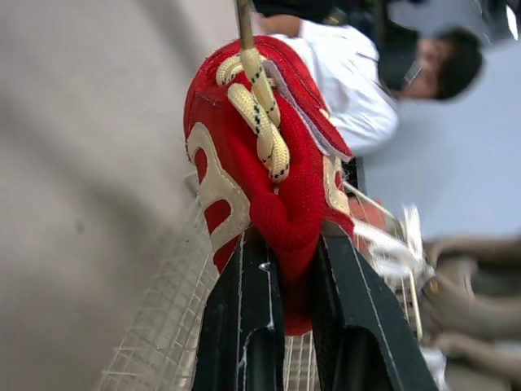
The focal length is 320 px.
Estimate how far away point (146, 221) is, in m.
0.26
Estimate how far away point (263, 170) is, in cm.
8.5
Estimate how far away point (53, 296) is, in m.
0.19
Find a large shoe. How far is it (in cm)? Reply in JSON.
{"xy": [286, 201], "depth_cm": 7.4}
